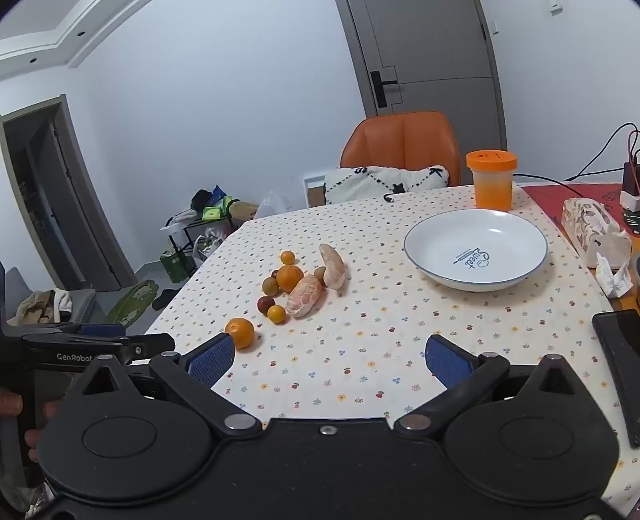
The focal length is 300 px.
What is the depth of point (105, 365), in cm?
7.0
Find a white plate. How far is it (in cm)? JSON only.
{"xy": [470, 250], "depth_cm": 41.8}
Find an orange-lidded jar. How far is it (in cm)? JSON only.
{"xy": [492, 169], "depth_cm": 46.0}
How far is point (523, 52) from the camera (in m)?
0.956
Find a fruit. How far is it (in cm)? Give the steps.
Location: (241, 329)
Edge pixels: (232, 318), (249, 345)
Size in the image = √((249 − 232)² + (345 − 318)²) = 32 px
Real size ≈ 4.1 cm
Distance from the camera = focal length × real size ÷ size in the image = 300 × 4.1 ÷ 32 = 38.4 cm
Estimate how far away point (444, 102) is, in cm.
154.8
